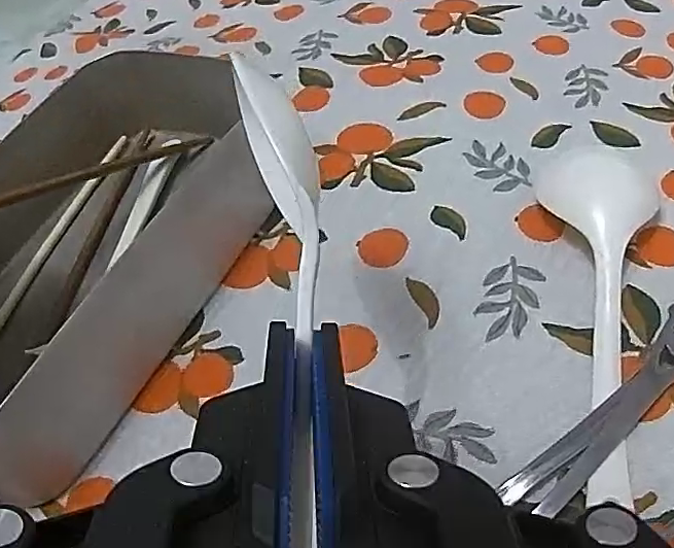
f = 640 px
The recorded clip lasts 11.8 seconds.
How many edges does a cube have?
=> Twelve edges
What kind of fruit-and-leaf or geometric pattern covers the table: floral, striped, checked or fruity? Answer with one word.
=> Fruity
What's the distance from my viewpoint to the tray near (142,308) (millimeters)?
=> 223
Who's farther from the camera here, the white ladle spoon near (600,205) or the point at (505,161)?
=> point at (505,161)
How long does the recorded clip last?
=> 11.8 seconds
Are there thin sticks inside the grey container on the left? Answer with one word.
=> Yes
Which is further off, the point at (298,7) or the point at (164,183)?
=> point at (298,7)
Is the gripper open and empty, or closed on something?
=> The gripper is closed on a white utensil.
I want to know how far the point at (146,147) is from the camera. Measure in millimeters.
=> 332
